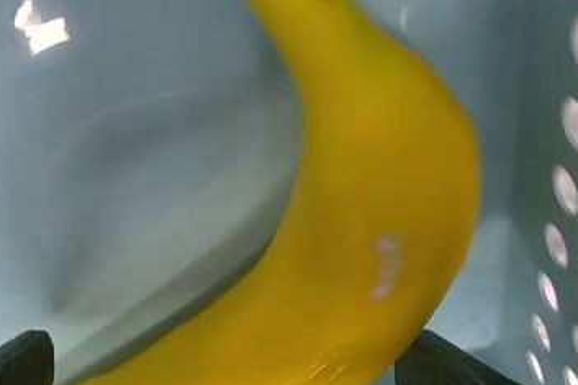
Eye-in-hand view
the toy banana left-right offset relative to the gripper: 2.7 centimetres right
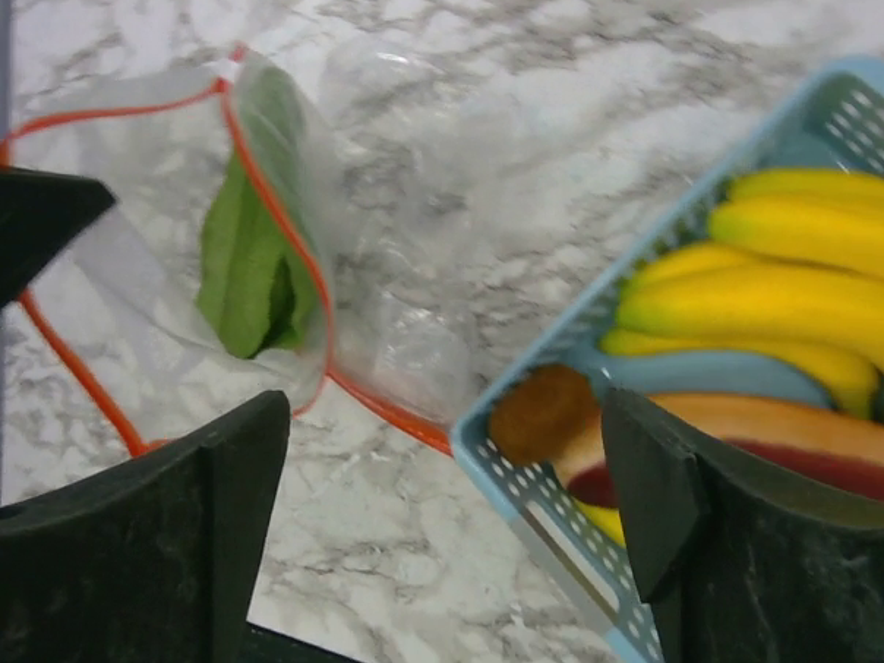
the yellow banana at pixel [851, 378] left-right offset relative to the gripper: 21.8 centimetres right
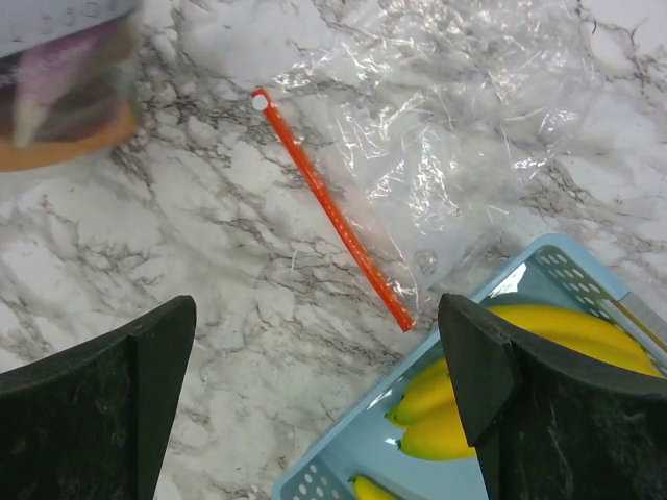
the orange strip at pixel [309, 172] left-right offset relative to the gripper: 1.4 centimetres left
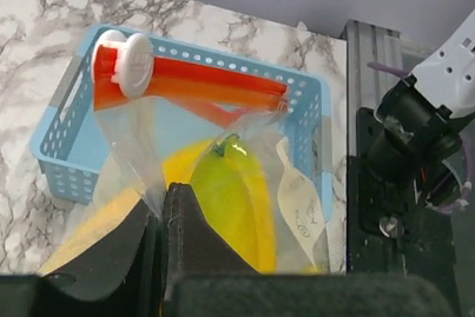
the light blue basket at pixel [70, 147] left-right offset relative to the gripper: 13.0 centimetres left
